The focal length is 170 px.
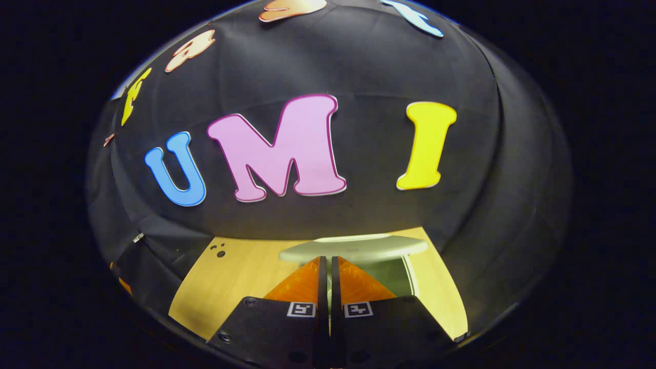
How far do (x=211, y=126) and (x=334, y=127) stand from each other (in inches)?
12.90

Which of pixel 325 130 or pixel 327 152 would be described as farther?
pixel 327 152

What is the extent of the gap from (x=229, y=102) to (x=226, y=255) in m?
0.733

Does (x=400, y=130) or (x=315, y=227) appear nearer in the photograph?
(x=400, y=130)

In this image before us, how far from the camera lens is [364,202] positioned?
494mm

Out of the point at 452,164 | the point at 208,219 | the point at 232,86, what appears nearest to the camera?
the point at 232,86

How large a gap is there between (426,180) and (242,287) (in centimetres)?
78.6

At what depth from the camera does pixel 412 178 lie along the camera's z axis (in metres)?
0.435

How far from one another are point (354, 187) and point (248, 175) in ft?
0.993

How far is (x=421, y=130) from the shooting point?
1.101ft

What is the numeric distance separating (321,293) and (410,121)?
1.342ft

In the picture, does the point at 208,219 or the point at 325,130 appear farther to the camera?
the point at 208,219

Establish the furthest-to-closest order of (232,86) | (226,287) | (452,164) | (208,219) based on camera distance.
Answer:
(208,219) > (226,287) > (452,164) > (232,86)

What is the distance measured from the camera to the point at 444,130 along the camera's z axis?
0.329 m

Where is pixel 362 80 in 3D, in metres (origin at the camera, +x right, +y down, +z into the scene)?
(0.073, -0.271, 0.276)

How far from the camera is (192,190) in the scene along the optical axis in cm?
42.9

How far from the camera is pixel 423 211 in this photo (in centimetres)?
54.2

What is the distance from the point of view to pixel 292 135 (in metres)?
0.353

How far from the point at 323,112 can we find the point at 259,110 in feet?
0.493

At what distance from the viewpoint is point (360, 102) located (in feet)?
1.009

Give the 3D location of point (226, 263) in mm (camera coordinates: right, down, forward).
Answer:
(-471, 382, 574)

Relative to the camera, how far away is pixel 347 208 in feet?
1.675

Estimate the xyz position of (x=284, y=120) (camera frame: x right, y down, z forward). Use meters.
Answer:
(-0.100, -0.179, 0.330)
